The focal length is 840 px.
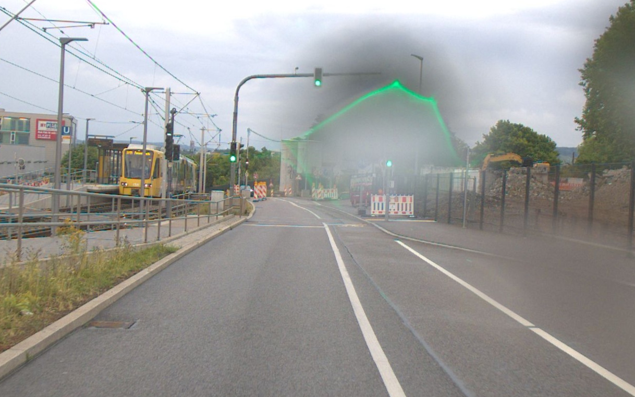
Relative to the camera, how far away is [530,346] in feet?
26.9

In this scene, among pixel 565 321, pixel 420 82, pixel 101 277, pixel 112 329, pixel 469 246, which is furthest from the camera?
pixel 420 82

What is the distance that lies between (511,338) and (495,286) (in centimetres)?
447

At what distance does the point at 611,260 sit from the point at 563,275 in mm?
3298

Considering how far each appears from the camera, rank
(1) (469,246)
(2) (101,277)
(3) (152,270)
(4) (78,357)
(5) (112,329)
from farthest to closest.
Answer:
1. (1) (469,246)
2. (3) (152,270)
3. (2) (101,277)
4. (5) (112,329)
5. (4) (78,357)

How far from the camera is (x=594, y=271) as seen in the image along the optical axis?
50.4 feet

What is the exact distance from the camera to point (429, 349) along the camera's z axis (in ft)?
26.0

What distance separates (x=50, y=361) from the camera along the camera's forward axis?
7.15 m

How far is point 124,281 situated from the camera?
38.8ft

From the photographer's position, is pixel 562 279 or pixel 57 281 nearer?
pixel 57 281

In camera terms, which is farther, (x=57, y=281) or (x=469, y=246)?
(x=469, y=246)

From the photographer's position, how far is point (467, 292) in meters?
12.3

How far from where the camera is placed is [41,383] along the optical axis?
6.34m

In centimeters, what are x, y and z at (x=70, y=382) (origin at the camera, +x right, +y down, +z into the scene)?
(-190, 135, 644)

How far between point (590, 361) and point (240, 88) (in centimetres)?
3481

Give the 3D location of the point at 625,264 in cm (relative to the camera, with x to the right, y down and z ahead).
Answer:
(612, 124, 1695)

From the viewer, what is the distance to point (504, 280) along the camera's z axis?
13790mm

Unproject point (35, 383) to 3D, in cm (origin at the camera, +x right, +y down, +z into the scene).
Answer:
(-213, 133, 633)

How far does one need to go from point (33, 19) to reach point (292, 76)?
62.1ft

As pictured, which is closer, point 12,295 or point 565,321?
point 12,295

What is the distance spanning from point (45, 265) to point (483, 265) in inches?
345

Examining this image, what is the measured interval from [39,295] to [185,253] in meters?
8.04

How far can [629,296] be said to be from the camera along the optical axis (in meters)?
12.2
